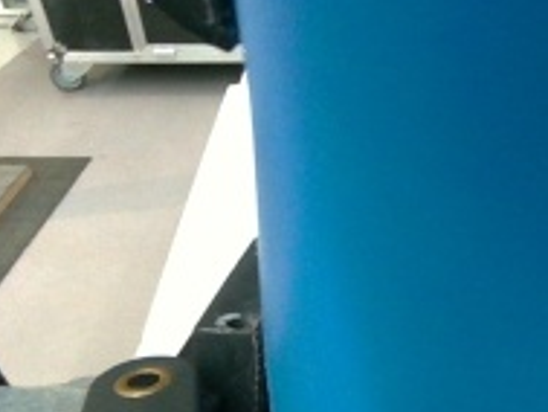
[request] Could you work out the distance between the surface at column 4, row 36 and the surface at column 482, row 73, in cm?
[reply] About 275.6 centimetres.
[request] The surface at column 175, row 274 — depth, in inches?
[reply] About 11.7 inches.
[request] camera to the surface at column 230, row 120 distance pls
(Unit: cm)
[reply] About 41.6 centimetres.
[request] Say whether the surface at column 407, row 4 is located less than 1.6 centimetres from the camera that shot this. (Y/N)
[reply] N.
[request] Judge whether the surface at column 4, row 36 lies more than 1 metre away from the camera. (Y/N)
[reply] Y.
